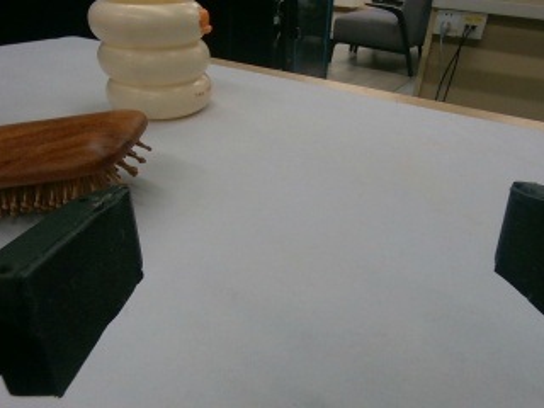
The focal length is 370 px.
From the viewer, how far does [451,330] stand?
16.1 centimetres

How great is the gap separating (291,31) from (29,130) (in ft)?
5.251

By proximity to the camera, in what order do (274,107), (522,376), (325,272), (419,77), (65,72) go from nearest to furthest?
(522,376), (325,272), (274,107), (65,72), (419,77)

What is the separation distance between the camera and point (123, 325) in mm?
165

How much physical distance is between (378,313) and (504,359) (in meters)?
0.054

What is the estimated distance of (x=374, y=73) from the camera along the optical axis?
3245 mm

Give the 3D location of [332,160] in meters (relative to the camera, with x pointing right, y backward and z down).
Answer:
(0.049, -0.299, -0.035)

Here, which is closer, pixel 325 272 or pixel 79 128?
pixel 325 272

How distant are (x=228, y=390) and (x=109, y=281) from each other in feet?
0.271

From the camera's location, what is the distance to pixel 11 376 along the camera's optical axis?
6.4cm

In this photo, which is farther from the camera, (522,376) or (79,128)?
(79,128)

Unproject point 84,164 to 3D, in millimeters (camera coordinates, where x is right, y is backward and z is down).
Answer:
(-97, -196, -21)

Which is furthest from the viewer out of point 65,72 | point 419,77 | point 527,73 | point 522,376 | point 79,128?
point 419,77

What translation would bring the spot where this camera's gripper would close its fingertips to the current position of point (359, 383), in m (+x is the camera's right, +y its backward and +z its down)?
(0.019, -0.030, 0.063)

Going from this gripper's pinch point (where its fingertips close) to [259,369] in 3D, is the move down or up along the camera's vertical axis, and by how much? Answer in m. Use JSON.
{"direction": "down", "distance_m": 0.059}

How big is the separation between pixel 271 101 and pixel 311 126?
86 millimetres

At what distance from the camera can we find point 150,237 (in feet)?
0.709

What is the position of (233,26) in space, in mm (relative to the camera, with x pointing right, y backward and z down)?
(-147, -1446, -694)

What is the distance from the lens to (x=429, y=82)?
1.458 meters

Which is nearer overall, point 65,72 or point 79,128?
point 79,128

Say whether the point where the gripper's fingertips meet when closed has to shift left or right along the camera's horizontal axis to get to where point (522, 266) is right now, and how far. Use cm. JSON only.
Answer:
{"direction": "right", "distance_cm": 4.4}

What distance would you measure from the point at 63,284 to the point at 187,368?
0.097 meters

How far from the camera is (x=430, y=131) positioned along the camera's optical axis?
1.150ft

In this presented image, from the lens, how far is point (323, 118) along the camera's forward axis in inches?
14.78

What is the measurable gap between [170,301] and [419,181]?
195 mm

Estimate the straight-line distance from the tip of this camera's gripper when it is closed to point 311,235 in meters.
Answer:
0.107

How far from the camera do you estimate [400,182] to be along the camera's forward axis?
0.270 m
